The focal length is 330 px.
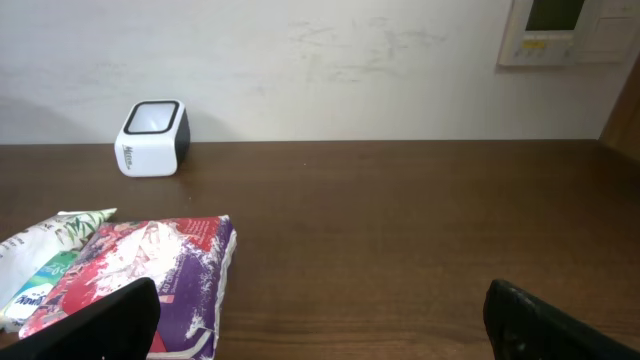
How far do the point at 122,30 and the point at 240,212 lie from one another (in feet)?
1.251

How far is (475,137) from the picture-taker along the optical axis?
641 millimetres

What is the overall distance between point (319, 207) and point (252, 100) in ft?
0.887

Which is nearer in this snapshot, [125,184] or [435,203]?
[435,203]

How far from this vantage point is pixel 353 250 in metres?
0.365

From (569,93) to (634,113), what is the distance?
0.111 meters

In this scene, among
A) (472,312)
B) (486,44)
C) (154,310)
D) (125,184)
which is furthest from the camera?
(486,44)

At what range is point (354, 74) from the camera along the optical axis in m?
0.577

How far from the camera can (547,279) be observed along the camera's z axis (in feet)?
1.070

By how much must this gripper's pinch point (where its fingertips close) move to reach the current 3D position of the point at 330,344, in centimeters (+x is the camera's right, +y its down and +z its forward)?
(1.1, 10.1, 17.0)

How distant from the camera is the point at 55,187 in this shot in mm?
485

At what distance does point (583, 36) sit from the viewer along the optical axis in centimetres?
54.5

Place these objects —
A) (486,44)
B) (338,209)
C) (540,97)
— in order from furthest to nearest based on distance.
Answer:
(540,97) > (486,44) > (338,209)

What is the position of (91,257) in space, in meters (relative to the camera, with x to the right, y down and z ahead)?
(-0.191, 0.067, 0.272)

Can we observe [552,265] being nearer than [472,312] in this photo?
No

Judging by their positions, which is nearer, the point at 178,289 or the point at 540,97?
the point at 178,289

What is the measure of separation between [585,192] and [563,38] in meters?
0.269

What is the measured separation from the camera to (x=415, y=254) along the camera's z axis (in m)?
0.358

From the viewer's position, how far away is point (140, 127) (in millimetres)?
511

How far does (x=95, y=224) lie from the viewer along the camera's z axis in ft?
1.194

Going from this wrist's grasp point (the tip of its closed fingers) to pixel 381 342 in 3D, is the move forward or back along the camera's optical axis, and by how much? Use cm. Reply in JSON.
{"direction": "forward", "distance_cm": 17.2}

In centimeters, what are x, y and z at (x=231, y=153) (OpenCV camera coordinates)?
(-15.5, -4.6, 58.8)

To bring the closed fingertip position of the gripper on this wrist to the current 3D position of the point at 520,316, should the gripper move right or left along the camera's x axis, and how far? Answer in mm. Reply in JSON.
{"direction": "right", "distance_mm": 50}

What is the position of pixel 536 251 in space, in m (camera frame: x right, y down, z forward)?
(0.247, 0.082, 0.362)

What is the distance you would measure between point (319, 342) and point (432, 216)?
0.230 meters

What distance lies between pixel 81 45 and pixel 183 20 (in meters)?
0.184

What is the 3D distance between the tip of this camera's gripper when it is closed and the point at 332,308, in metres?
0.219
